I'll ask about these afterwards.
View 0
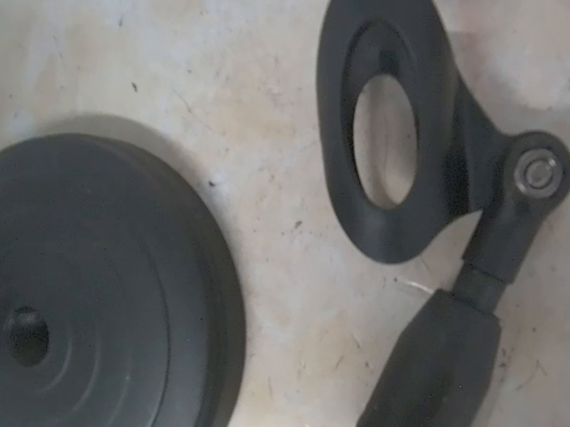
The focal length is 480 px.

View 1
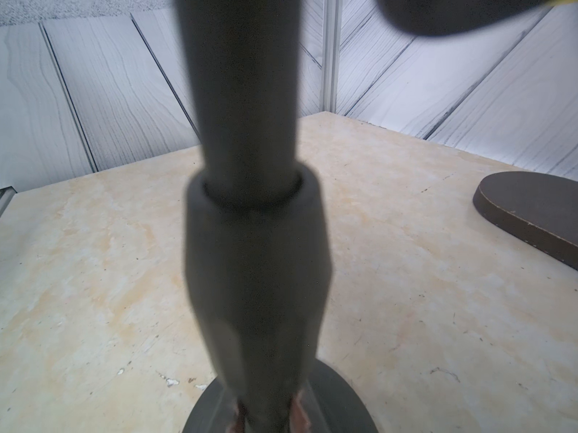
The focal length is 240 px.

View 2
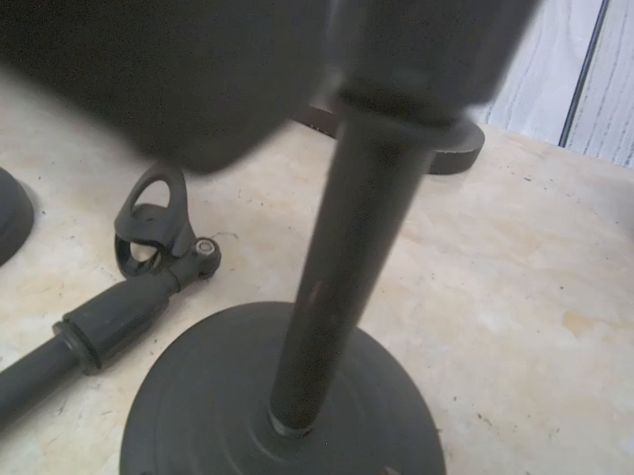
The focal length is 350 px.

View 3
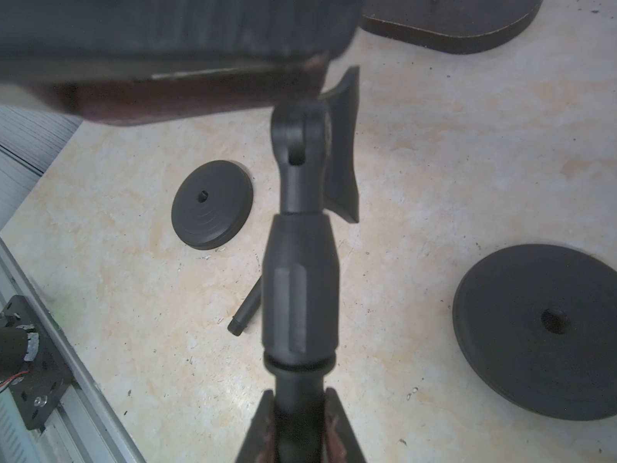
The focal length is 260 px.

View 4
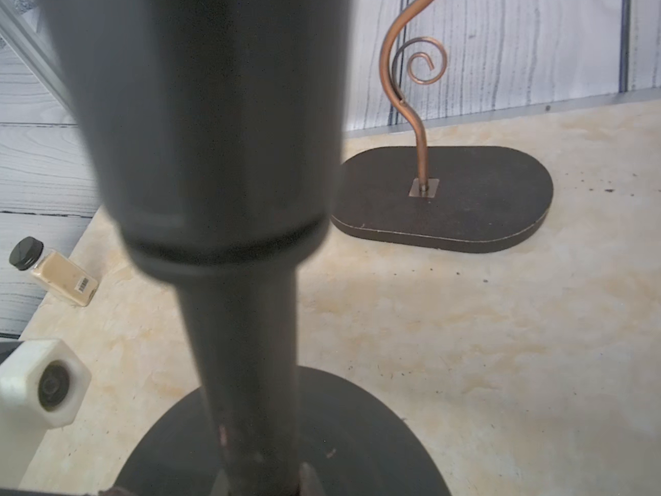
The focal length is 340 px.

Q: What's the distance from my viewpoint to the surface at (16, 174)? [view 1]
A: Its depth is about 391 millimeters.
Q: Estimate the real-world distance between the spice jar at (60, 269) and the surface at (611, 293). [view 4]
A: ~586 millimeters
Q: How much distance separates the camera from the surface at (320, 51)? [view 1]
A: 636 millimeters, roughly.
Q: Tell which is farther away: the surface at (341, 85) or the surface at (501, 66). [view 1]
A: I'd go with the surface at (341, 85).
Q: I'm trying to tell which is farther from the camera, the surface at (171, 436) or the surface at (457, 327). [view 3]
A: The surface at (171, 436) is farther.
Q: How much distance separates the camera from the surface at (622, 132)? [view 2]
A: Close to 430 millimeters.
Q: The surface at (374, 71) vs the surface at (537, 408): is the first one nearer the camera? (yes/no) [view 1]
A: No
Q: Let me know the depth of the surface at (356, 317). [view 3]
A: Depth: 234 millimeters.
